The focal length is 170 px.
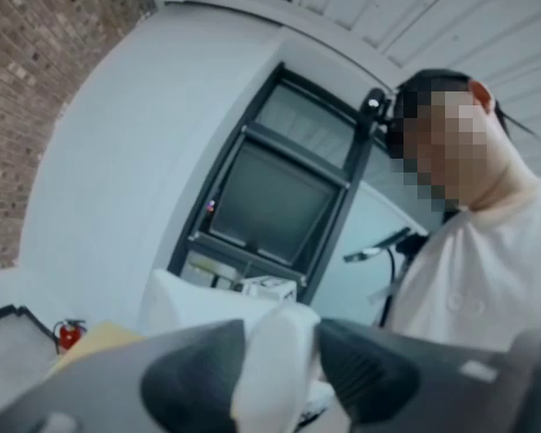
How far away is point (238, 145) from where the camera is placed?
3.748ft

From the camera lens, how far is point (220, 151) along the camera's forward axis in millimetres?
1073

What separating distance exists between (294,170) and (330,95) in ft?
2.60

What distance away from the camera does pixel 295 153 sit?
116.0 centimetres

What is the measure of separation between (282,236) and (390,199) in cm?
113.3

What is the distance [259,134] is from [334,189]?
68.0 centimetres

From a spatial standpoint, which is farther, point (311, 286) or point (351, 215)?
point (351, 215)

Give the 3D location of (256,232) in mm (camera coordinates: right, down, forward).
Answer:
(-120, 128, 1431)

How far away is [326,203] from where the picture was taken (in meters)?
1.35

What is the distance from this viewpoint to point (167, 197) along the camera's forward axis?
78.3cm

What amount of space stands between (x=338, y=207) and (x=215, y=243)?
886 mm

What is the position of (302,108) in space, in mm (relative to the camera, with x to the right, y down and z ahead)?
(274, -981, 1441)

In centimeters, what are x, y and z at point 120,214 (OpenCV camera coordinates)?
(-75.3, -2.3, 73.7)

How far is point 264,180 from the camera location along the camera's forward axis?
1.31m

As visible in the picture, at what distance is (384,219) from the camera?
1.41m

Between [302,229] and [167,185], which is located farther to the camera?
[302,229]

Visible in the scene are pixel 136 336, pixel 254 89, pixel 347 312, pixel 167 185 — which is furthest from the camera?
pixel 347 312

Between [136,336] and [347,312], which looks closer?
[136,336]

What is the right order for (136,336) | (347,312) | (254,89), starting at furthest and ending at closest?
1. (347,312)
2. (254,89)
3. (136,336)

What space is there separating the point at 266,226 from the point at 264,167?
0.47 m

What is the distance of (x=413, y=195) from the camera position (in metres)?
1.56

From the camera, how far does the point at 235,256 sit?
3.557 feet

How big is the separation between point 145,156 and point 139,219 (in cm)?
31.5
